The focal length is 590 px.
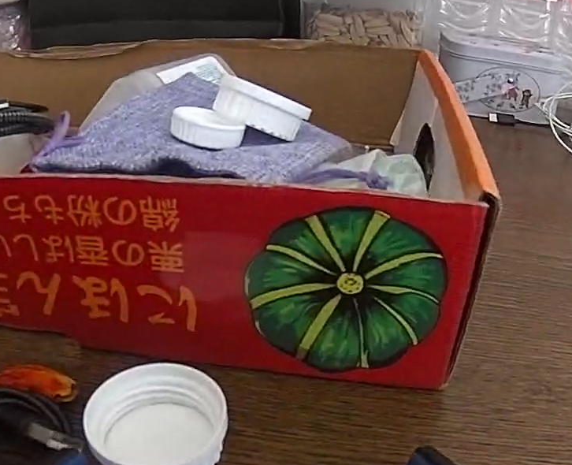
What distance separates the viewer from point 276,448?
0.166 m

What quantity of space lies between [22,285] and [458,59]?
1.297 feet

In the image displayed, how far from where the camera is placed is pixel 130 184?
16.2 cm

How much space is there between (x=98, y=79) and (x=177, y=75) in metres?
0.102

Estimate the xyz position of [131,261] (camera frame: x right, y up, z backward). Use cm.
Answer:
(-4.7, -0.8, -17.6)

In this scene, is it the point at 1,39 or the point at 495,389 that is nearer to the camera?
the point at 495,389

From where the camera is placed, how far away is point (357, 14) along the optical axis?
47.4 centimetres

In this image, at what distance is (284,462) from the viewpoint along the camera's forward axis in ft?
0.530

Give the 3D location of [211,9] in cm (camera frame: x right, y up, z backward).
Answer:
(-6.3, 20.1, -49.5)

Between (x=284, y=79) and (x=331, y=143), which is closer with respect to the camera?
(x=331, y=143)

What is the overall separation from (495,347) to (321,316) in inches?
3.14

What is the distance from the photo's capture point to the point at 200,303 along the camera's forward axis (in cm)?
18.1

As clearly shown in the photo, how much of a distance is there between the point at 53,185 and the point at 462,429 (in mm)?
148

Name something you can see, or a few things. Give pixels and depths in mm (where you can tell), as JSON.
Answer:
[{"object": "lilac cloth", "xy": [169, 144]}, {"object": "orange scrap", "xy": [31, 381], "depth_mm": 174}, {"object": "box", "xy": [122, 254], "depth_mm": 175}, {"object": "white lid", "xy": [157, 428], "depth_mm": 157}]

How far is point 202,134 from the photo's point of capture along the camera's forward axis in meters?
0.223

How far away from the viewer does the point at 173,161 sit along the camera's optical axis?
182 mm

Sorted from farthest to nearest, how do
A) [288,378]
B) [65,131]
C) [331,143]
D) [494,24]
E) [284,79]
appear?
[494,24]
[284,79]
[331,143]
[65,131]
[288,378]

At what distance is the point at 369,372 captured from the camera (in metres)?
0.186
